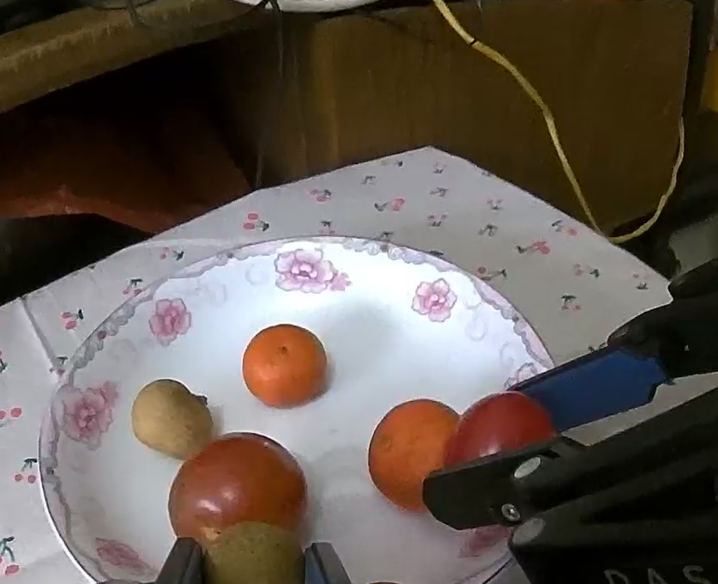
(1) Camera distance of point 197,325? Use a full sentence.
Solution: The range from the camera to point 197,325 is 26.5cm.
(2) How far from the camera would you say the small red tomato at 498,426 is? Use a full sentence. It may not be in the frame, in which case answer "can't see it".
Solution: Judging by eye, the small red tomato at 498,426 is 17.0cm from the camera.
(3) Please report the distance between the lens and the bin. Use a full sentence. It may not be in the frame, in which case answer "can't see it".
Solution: can't see it
(4) Hey, which is nearer the camera, point 672,348 or point 221,368? Use a full sentence.
Solution: Depth-wise, of point 672,348 and point 221,368, the nearer is point 672,348.
(5) What distance separates the small brown-green fruit at 254,572 from the camera? Use a full sentence. It may not be in the frame, in which case answer "can't see it".
Solution: Along the camera's viewing axis, the small brown-green fruit at 254,572 is 13.4cm out.
(6) Is there a white floral plate in this image?
Solution: Yes.
(7) Where in the image do you see a larger red tomato, and how far from the camera (in centimetres)? It may not be in the frame, in which case answer "can't see it".
Solution: 237,486, 17.1cm
